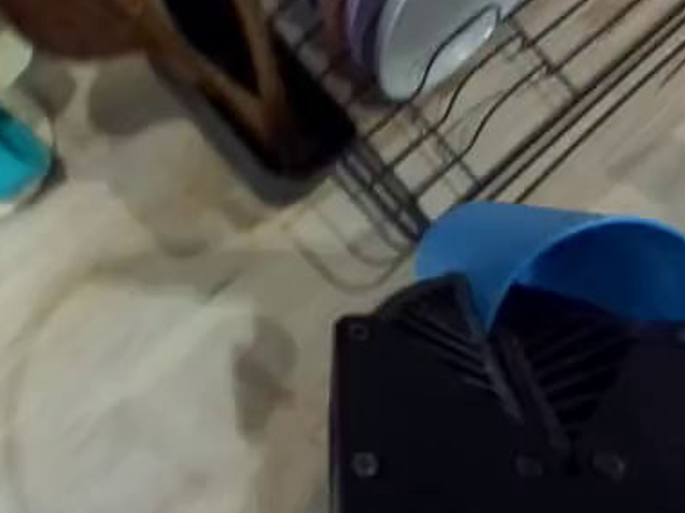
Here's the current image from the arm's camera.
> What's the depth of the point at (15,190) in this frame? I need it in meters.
~0.36 meters.
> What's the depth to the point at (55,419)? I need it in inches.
~16 inches.
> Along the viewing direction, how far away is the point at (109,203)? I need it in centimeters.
~44 centimeters.
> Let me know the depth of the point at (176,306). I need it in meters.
~0.43 meters.
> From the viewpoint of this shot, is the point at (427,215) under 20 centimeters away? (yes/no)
No.
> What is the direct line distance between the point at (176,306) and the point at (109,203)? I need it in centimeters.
~8 centimeters.
